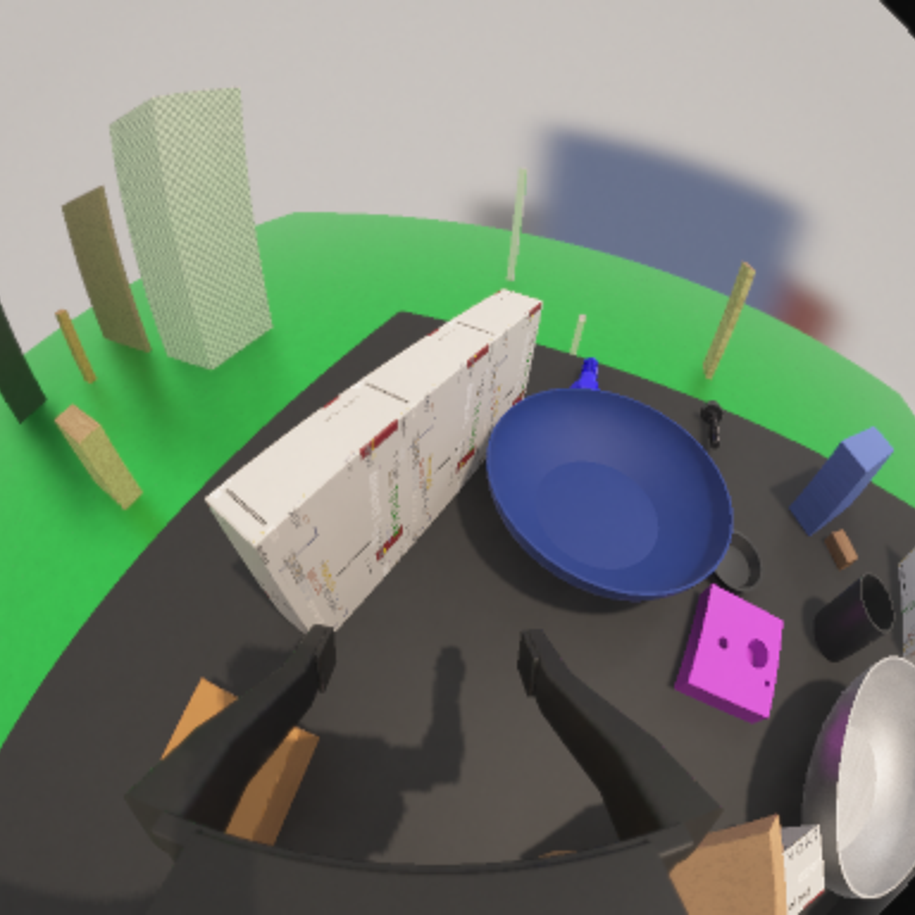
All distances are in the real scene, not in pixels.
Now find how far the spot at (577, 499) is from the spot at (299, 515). 0.199 m
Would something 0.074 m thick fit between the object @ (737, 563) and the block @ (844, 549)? Yes
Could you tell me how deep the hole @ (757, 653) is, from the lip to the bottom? 0.013 m
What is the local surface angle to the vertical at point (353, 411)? 90°
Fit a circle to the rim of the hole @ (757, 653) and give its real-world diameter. 0.020 m
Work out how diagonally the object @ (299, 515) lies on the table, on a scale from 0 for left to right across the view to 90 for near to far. 58°
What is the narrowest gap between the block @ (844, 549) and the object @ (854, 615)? 0.050 m
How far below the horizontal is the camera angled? 45°
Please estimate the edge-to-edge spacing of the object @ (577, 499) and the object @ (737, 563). 0.015 m
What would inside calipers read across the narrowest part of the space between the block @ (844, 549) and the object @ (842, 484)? 0.012 m
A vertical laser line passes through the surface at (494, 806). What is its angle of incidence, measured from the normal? 0°
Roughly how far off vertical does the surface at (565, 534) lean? 88°
